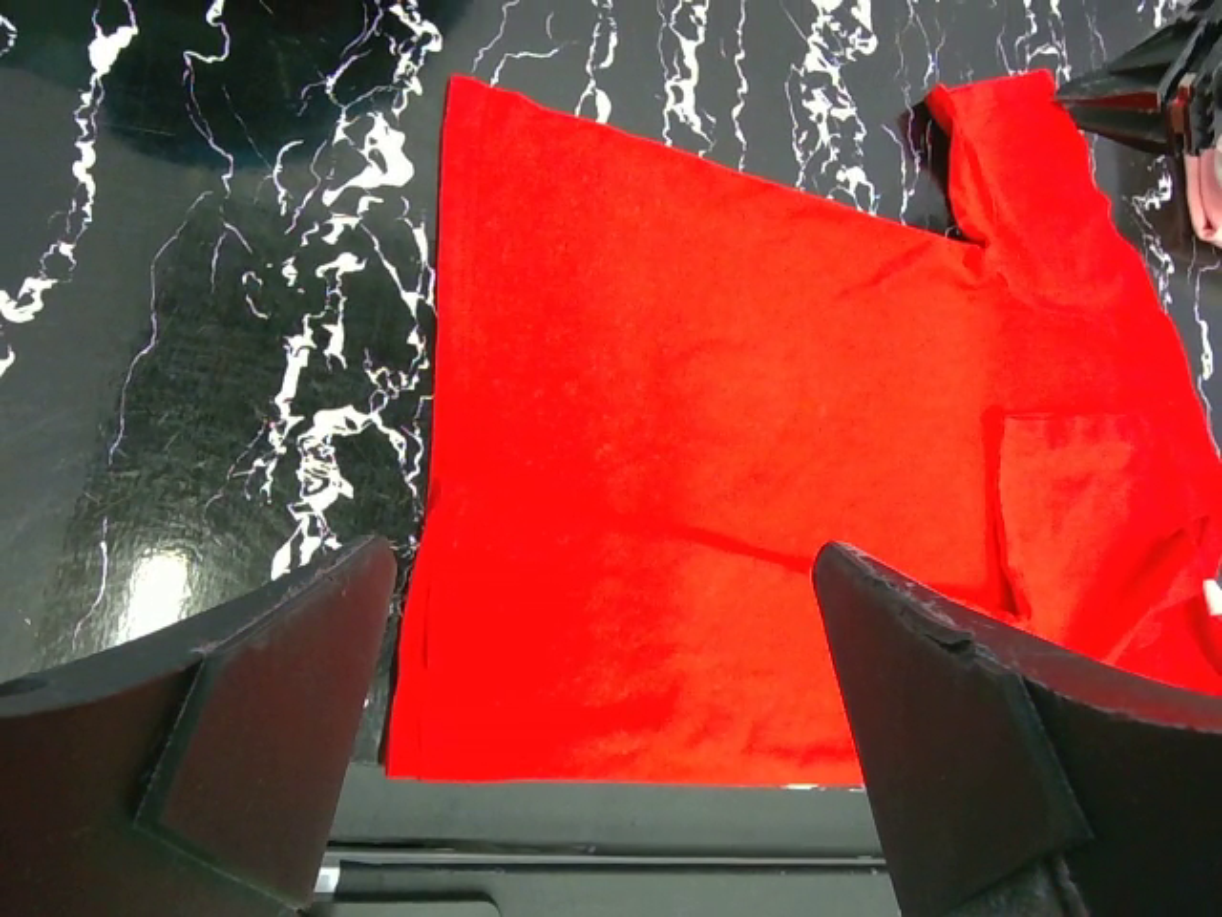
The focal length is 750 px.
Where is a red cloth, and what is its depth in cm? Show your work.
Pixel: (711, 373)
Opposite edges: (805, 195), (805, 782)
Span in pixels = 782 − 195 = 587 px
True span ≈ 35.1 cm
Distance = focal length × true span ÷ span in pixels = 750 × 35.1 ÷ 587 = 44.8 cm
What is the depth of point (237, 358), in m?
0.333
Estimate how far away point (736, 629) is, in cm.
40.4
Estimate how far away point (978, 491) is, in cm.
48.8
